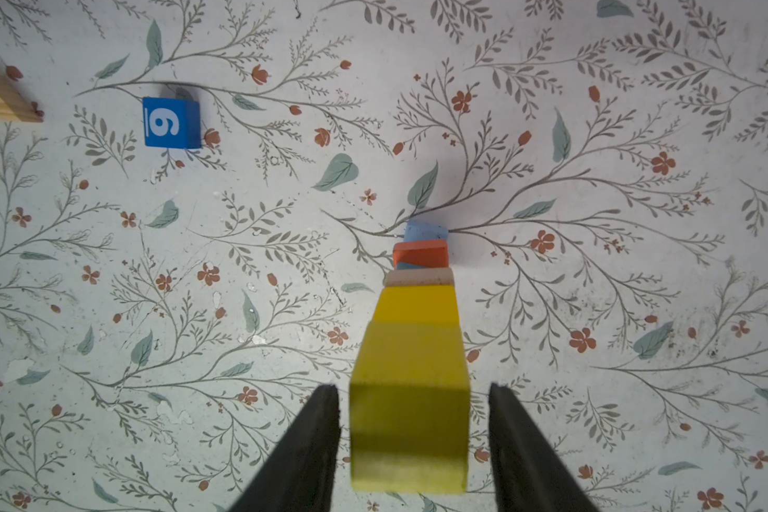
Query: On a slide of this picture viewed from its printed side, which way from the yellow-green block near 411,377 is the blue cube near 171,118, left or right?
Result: left
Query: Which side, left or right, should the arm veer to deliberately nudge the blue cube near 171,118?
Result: left
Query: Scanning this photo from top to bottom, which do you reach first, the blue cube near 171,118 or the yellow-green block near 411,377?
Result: the blue cube
